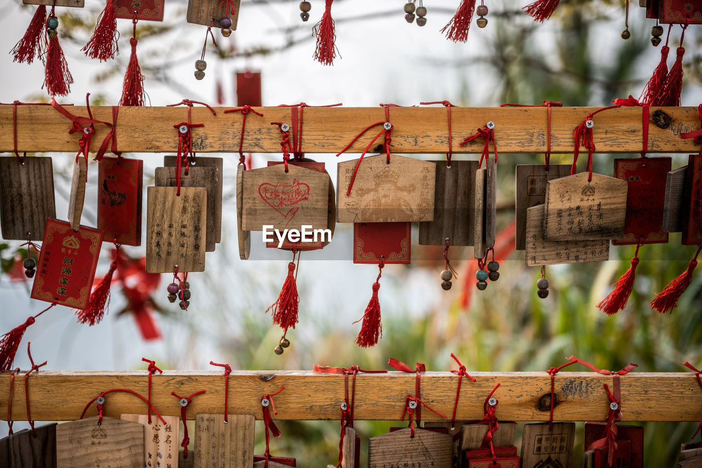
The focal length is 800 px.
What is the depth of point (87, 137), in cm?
87.8
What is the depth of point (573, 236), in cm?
87.0
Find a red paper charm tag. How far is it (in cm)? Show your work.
Pixel: (67, 264)
Endpoints: (58, 303), (80, 226)
Size in pixels = √((80 − 58)² + (303 − 226)²) = 80 px
Real size ≈ 8.9 cm
Depth = focal length × real size / size in pixels = 800 × 8.9 / 80 = 89.0 cm
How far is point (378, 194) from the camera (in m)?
0.869
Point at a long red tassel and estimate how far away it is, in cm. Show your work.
Pixel: (621, 288)
Endpoints: (607, 314), (642, 244)
Size in pixels = √((642 − 607)² + (314 − 244)²) = 78 px
Real size ≈ 9.2 cm
Depth = focal length × real size / size in pixels = 800 × 9.2 / 78 = 94.4 cm
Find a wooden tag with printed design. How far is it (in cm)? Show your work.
Pixel: (385, 190)
Endpoints: (336, 193), (433, 187)
Size in pixels = √((433 − 336)² + (193 − 187)²) = 97 px
Real size ≈ 10.6 cm
Depth = focal length × real size / size in pixels = 800 × 10.6 / 97 = 87.4 cm
